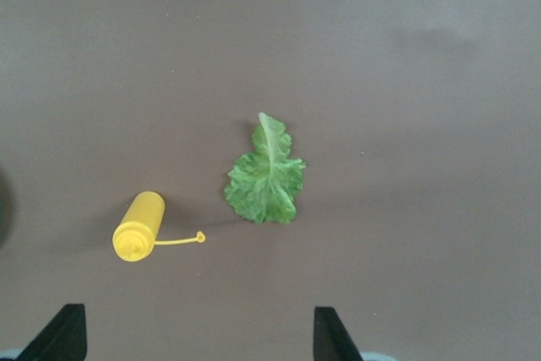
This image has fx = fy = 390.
Question for the scene: gripper goes 27 inches ahead in its facing direction — is the leaf at [264, 185] still beyond it?
No.

how far sideways is the yellow squeeze bottle at [136, 233] from the tool tip
Left: 3.5 inches.

Operator check: the leaf at [264, 185] left or right of TCP?
Right.

Along the approach axis only, how far from the fingertips to the yellow squeeze bottle at [136, 233]?
About 10.6 inches.

